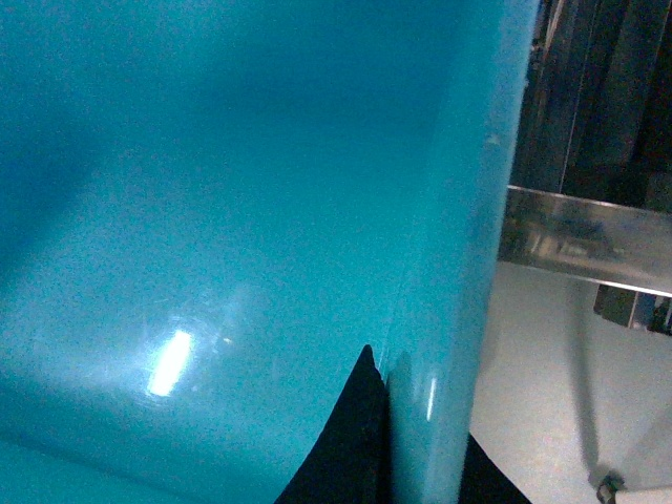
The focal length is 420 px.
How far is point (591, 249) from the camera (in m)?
0.20
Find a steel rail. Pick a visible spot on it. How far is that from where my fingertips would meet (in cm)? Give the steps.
Where the fingertips would meet: pixel (381, 358), depth: about 10.1 cm
Steel rail: pixel (589, 243), depth: about 20.4 cm
Ahead = object depth - fingertip depth = 20.4 - 10.1 = 10.3 cm
Right of the fingertips: about 11.0 cm
Down from the fingertips: about -3.2 cm
Total distance = sqrt(ahead^2 + right^2 + down^2) = sqrt(10.3^2 + 11.0^2 + (-3.2)^2) = 15.4 cm
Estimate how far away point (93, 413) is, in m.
0.18
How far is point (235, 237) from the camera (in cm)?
17.0
